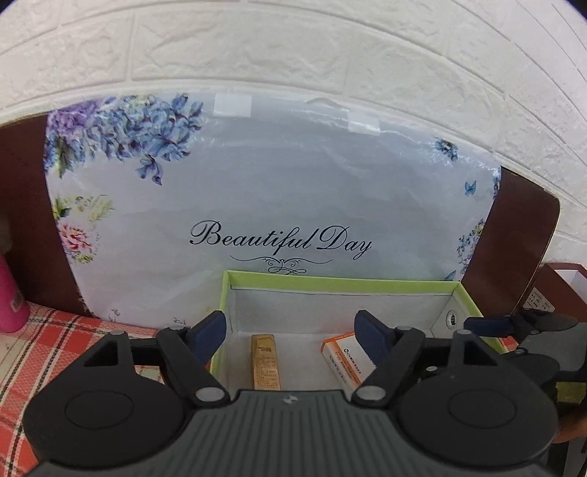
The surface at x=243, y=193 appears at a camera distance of two hundred twenty-four millimetres.
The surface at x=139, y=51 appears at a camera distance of one hundred sixty-five millimetres.
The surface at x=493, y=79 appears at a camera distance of one hundred ninety-seven millimetres.
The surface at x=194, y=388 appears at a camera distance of sixty-two millimetres.
